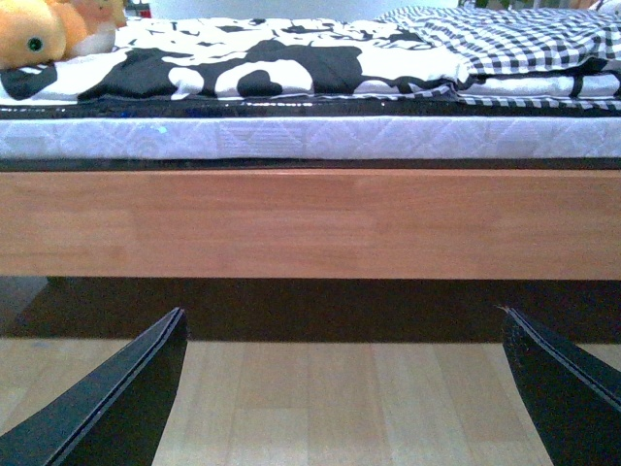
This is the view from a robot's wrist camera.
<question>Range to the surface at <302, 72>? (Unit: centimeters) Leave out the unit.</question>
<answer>51.2</answer>
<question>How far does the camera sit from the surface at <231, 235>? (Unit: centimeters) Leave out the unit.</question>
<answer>53.5</answer>
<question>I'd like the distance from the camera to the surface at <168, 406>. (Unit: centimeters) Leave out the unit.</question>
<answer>9.0</answer>
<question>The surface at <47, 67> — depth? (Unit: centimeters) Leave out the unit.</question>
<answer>54.9</answer>
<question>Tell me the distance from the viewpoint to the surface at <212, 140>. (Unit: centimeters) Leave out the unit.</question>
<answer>48.9</answer>
